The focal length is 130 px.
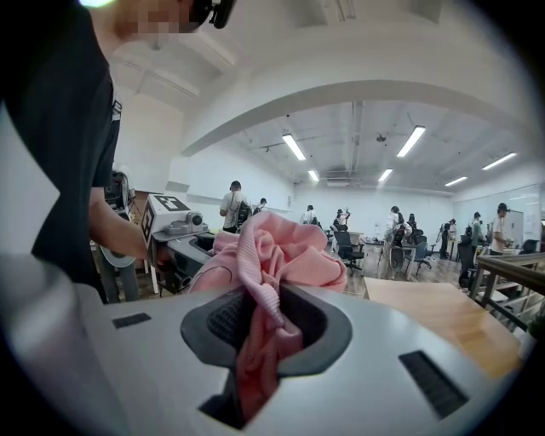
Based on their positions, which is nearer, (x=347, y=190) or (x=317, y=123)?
(x=317, y=123)

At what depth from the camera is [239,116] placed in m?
1.10

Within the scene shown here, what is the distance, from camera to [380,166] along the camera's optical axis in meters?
3.69

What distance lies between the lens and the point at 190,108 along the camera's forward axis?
1.74 meters

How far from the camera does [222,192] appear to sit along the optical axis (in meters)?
2.87

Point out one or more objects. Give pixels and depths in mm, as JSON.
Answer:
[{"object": "garment", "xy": [272, 280], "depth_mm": 94}]

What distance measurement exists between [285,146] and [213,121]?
7.899 feet

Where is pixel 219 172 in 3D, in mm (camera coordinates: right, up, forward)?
(-1189, 1003, 2710)

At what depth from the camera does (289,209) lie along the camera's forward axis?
225.41 inches

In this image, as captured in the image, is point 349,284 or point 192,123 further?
point 349,284

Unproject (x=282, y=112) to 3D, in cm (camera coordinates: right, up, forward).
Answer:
(9.9, 99.5, 103.4)

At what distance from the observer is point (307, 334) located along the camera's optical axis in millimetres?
64

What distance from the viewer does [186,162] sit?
2004mm

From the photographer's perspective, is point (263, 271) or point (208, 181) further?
point (208, 181)

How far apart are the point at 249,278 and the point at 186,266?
3.93 inches

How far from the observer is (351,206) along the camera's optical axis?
4767 millimetres

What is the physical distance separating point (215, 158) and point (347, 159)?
4.03 meters

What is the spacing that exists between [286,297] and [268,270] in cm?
2.6
